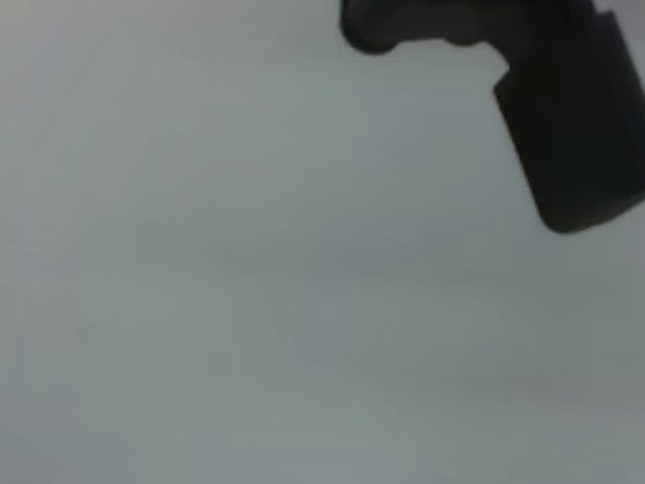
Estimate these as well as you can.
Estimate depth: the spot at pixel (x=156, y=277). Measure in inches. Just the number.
10.2
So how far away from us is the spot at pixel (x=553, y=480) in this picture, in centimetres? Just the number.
24.6
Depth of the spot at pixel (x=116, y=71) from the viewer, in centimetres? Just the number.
27.1
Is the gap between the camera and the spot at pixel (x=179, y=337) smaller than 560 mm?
yes
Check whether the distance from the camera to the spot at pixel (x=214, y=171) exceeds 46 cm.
no
